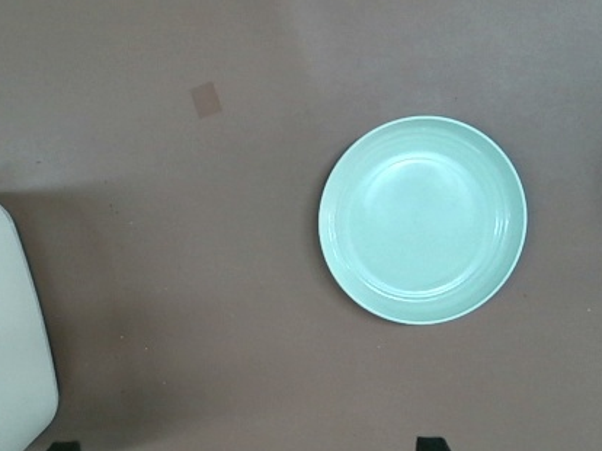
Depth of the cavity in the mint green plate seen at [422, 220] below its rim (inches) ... 0.5 in
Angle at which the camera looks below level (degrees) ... 86°
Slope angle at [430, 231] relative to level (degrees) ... 0°
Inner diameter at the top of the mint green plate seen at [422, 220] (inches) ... 7.2 in
